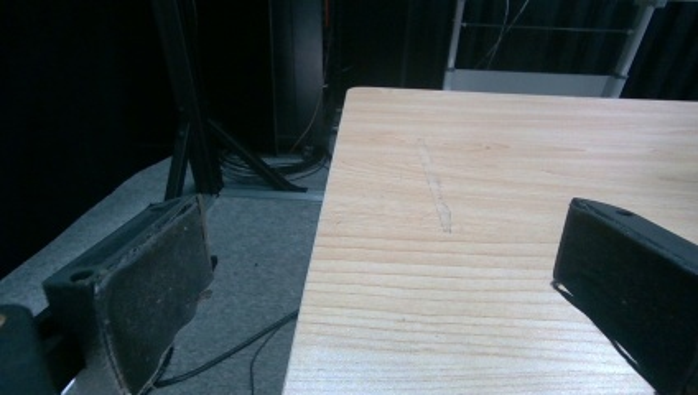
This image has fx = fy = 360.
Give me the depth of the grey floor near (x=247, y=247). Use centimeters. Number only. 109.2
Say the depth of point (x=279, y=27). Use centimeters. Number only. 122.7
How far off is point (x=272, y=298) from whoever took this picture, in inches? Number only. 36.8
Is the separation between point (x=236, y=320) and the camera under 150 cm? yes
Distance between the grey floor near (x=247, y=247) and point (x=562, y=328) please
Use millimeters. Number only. 1001
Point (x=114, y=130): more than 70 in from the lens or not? no
